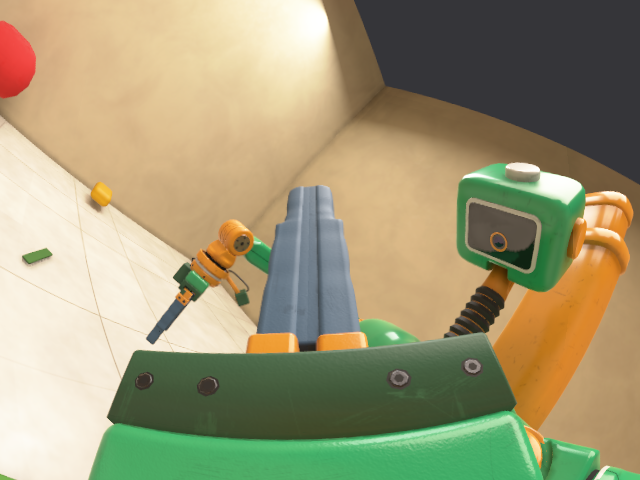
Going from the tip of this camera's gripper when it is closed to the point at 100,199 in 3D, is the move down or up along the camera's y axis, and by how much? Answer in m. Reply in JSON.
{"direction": "up", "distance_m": 0.205}

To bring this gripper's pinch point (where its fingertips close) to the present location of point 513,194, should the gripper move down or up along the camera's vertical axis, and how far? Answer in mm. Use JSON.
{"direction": "up", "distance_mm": 28}

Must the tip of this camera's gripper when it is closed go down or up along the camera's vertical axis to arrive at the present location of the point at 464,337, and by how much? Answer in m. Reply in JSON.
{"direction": "down", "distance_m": 0.041}

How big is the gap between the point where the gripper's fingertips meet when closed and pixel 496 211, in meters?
0.248

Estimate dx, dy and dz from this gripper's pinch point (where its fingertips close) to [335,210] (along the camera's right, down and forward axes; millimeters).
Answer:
(129, -217, 2408)

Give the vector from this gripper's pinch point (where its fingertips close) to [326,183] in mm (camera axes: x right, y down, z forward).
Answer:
(61, -469, 2588)

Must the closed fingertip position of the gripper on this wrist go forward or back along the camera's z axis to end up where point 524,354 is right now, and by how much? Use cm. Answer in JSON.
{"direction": "forward", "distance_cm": 19.0}

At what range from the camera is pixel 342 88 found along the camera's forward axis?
276.8 centimetres

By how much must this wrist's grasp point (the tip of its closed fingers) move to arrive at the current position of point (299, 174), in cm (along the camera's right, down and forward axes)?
(-18.6, -58.8, 277.8)

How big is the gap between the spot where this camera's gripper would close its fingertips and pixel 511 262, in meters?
0.271

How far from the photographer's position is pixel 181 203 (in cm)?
226.1

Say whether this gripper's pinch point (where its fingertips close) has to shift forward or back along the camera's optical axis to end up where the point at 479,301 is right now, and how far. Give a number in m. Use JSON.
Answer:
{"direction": "forward", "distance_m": 0.179}

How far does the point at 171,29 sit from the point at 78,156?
983 mm

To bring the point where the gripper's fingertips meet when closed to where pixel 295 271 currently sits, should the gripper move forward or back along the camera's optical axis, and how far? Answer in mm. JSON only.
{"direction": "back", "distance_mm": 65}

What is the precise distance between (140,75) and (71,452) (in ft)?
6.527

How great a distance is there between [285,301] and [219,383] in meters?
0.037

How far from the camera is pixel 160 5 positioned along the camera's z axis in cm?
142.8

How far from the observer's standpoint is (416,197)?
2333 mm

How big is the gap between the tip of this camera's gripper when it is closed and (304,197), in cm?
1.6

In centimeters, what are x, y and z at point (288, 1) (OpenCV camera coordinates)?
(-23.8, -180.3, 196.0)
